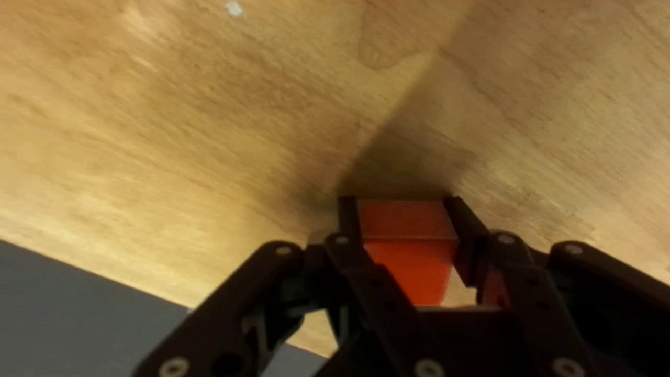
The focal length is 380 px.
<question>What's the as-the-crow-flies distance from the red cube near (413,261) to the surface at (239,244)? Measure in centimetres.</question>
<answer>8.2 centimetres.</answer>
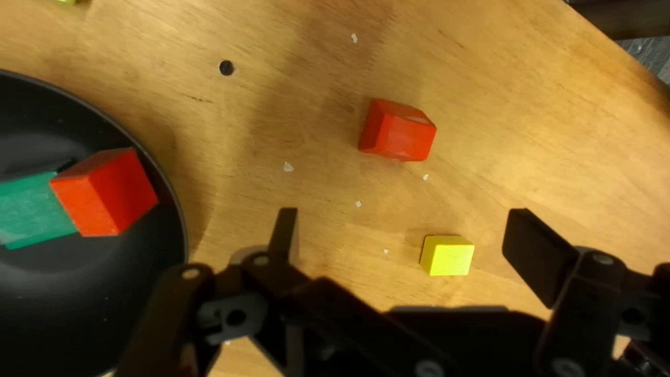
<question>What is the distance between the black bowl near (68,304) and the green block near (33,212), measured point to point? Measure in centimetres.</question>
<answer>7.0 centimetres.</answer>
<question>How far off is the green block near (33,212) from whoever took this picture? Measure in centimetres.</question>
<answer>21.0 centimetres.</answer>
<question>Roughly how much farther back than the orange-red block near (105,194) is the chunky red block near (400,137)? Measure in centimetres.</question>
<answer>4.8 centimetres.</answer>
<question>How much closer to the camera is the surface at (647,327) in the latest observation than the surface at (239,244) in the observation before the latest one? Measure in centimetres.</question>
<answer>6.6 centimetres.</answer>
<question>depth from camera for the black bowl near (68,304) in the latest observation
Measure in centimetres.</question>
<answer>24.5 centimetres.</answer>
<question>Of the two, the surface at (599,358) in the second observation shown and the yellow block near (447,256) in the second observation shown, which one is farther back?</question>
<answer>The yellow block near (447,256) in the second observation shown.</answer>
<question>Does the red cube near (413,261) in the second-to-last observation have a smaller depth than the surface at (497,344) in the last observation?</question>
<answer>No.</answer>
